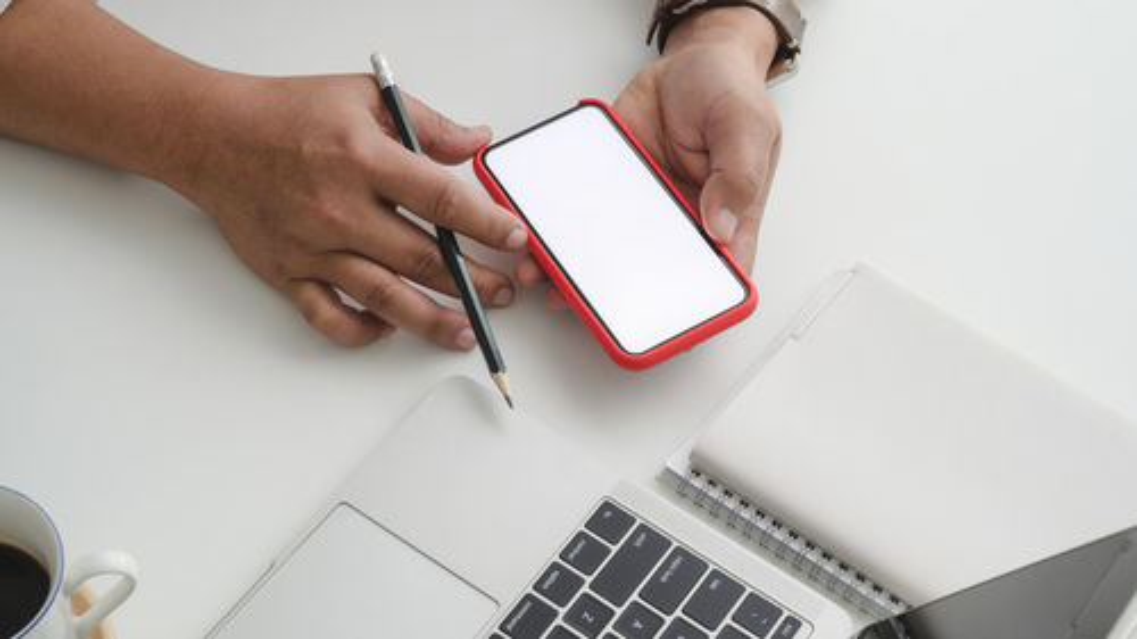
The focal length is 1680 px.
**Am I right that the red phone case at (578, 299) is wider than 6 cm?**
Yes.

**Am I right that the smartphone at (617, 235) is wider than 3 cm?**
Yes.

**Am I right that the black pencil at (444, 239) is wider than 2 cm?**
No.

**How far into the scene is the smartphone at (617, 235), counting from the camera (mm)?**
The smartphone at (617, 235) sits about 892 mm away.

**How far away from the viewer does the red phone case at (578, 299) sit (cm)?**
Somewhere near 87.1 cm.

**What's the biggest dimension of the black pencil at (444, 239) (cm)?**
Probably 20.0 cm.

